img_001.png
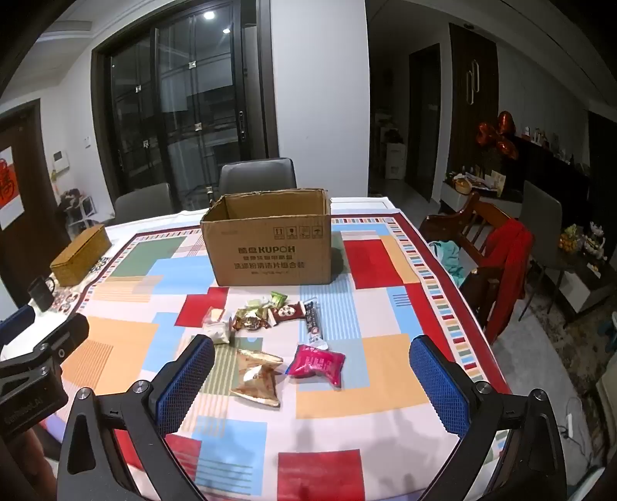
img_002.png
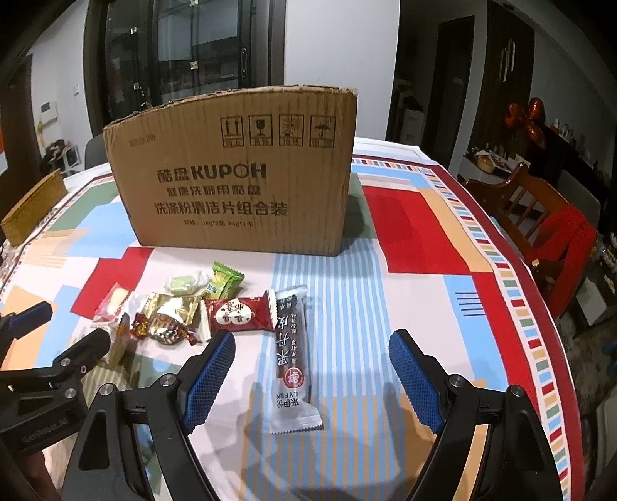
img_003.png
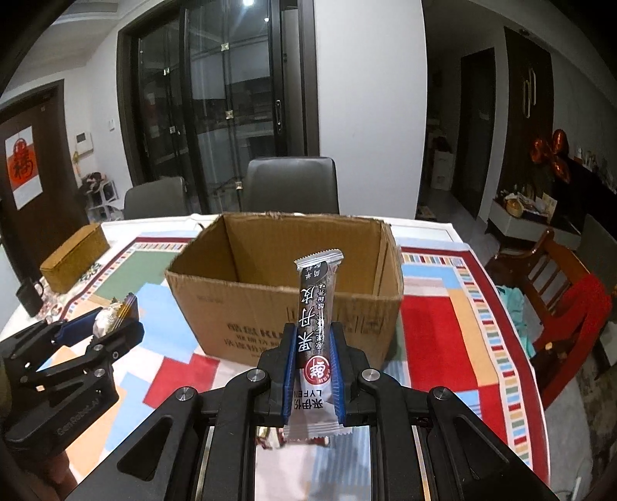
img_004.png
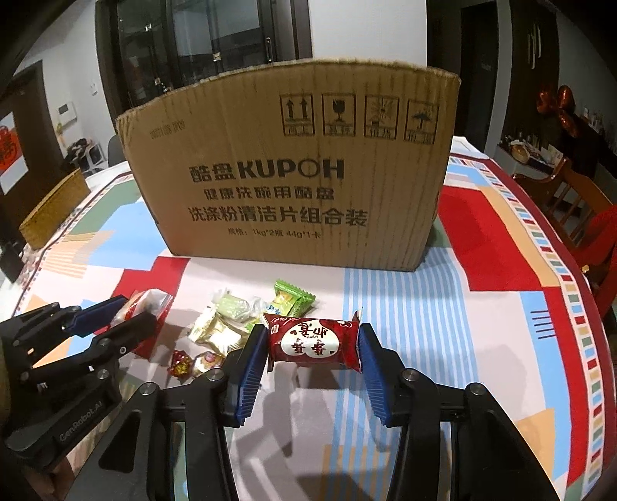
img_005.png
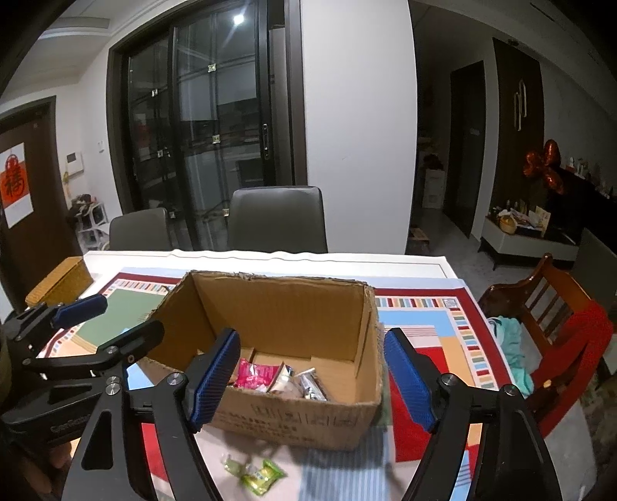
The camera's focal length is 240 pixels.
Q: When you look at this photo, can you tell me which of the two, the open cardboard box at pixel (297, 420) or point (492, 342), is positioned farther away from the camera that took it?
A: point (492, 342)
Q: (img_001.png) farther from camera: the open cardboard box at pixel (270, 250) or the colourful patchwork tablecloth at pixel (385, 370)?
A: the open cardboard box
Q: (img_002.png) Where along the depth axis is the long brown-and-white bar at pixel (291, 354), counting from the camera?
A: about 14.3 cm
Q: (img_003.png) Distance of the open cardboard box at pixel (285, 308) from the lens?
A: about 19.4 cm
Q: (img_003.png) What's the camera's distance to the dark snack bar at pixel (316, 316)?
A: about 11.7 cm
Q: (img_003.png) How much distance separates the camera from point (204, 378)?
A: about 26.4 cm
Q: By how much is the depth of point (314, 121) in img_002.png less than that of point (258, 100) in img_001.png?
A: 111.5 cm
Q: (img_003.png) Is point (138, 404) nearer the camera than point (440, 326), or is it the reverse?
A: point (138, 404)
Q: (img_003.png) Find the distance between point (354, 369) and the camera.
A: about 7.9 cm
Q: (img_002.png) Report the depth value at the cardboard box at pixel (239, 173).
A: about 16.5 cm
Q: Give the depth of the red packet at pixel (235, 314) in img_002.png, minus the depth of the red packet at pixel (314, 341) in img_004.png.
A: 5.7 cm
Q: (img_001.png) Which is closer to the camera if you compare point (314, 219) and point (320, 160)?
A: point (314, 219)
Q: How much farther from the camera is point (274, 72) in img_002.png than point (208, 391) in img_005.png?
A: 86.7 cm
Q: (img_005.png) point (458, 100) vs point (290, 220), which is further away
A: point (458, 100)
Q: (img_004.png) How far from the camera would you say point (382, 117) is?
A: about 9.7 cm
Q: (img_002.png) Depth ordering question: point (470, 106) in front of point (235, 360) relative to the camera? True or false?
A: false
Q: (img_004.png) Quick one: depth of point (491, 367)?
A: about 12.0 cm
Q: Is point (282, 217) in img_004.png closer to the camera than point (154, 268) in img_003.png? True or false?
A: true
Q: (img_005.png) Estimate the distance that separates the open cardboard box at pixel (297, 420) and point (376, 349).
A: about 8.6 cm
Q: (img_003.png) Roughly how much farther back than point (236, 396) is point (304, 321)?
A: about 5.2 cm
